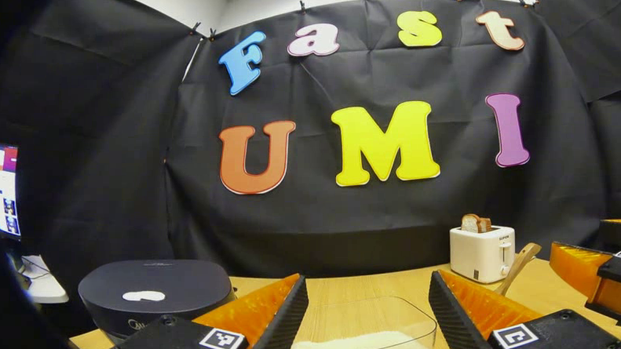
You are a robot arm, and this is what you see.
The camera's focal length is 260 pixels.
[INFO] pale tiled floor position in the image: can't see any pale tiled floor
[INFO] depth at the surface at (261, 258): 80.8 cm
[INFO] table in frame: Y
[INFO] white toaster in view: Y
